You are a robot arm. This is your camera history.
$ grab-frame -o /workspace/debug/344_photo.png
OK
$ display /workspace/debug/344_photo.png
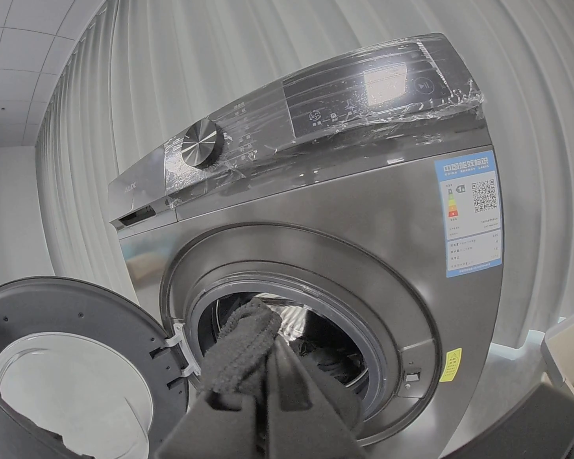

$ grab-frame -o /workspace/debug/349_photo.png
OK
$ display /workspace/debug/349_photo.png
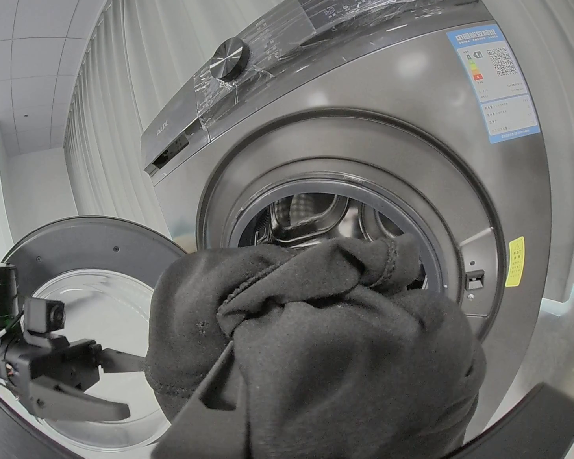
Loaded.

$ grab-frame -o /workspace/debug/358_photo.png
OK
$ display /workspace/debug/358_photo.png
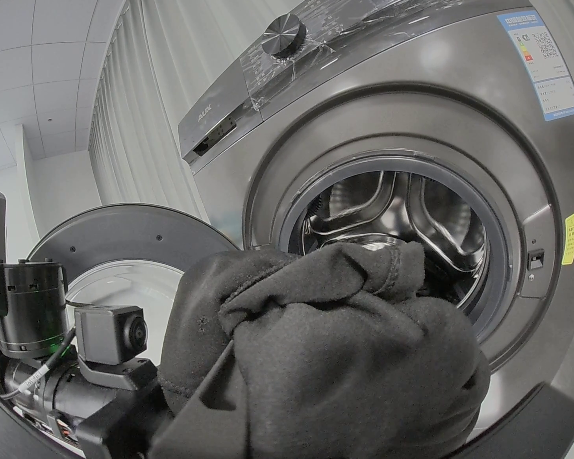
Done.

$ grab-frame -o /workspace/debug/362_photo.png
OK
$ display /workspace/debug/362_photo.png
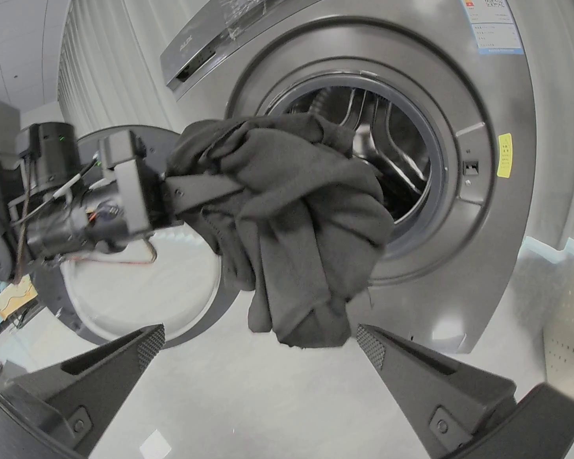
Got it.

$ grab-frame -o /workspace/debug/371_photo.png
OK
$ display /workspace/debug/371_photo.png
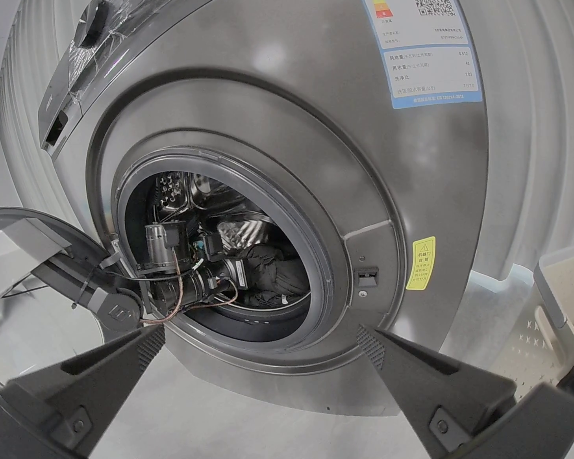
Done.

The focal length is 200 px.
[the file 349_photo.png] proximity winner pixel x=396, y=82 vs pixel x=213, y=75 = pixel x=396, y=82
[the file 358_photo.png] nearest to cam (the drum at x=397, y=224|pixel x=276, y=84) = pixel x=276, y=84
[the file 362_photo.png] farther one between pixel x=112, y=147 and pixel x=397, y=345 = pixel x=112, y=147
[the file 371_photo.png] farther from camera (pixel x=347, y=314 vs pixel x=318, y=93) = pixel x=347, y=314
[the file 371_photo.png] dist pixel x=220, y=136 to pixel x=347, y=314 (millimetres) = 220
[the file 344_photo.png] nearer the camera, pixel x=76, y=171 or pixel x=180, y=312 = pixel x=180, y=312
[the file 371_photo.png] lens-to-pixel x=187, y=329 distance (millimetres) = 361
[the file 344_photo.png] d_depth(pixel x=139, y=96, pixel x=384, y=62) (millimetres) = 576
